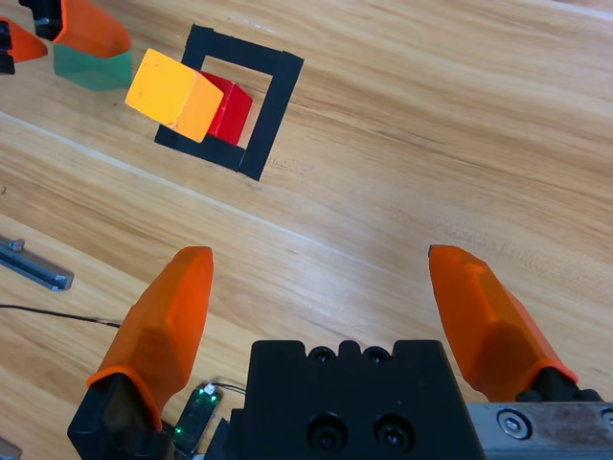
Q: To set a cup at the far left of the pair in the image, next to which object should it go, the teal-green cube at (97, 74) or the red cube at (226, 128)?
a: the red cube
b: the teal-green cube
A: b
Q: If the red cube at (226, 128) were slid straight toward the teal-green cube at (97, 74), would it move right or left across the image?
a: left
b: right
A: a
Q: Which half of the picture (right or left) would you mask so that the yellow cube at (169, 91) disappears?
a: left
b: right
A: a
